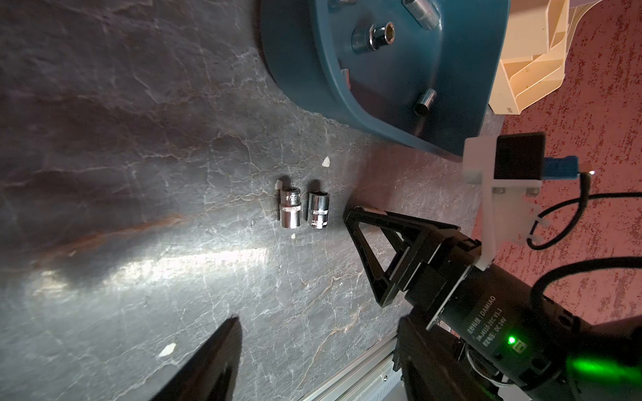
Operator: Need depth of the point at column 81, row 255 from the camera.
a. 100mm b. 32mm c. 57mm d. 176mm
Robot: a. 100mm
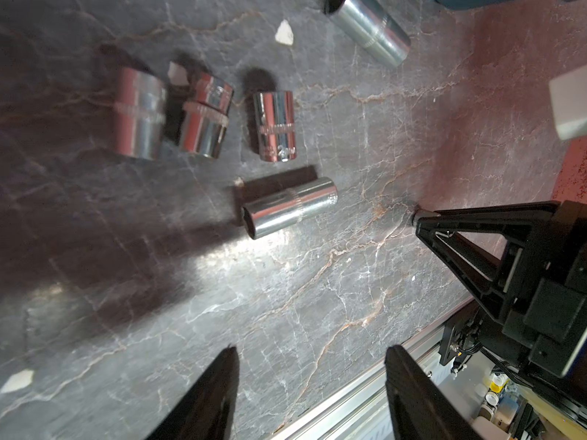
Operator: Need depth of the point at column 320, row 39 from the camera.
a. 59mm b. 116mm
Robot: b. 116mm
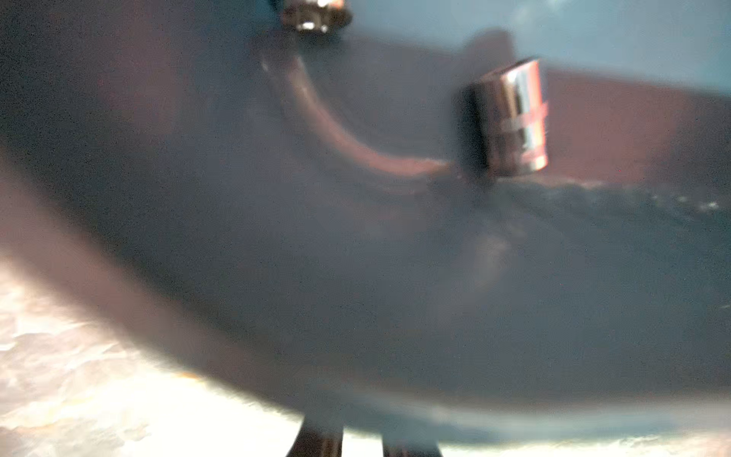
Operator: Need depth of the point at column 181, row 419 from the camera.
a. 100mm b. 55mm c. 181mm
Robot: a. 100mm
